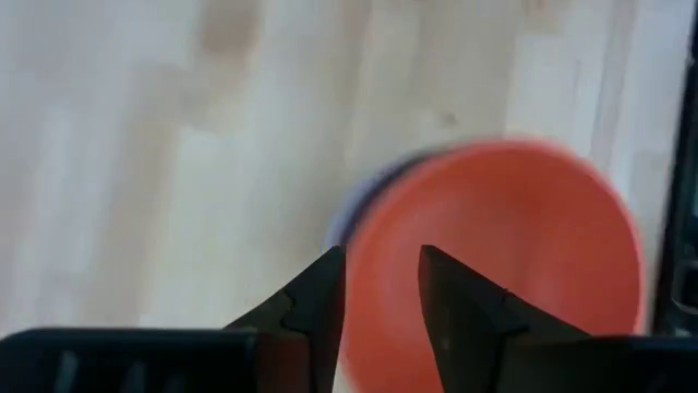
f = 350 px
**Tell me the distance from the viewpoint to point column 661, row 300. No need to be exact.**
about 348 mm

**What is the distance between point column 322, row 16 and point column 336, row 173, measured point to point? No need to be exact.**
about 136 mm

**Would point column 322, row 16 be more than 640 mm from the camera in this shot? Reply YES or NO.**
NO

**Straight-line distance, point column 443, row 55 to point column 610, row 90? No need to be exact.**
about 174 mm

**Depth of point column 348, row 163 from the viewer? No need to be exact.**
about 307 mm

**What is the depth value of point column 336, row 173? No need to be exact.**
about 305 mm

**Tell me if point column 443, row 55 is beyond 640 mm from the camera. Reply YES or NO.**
NO

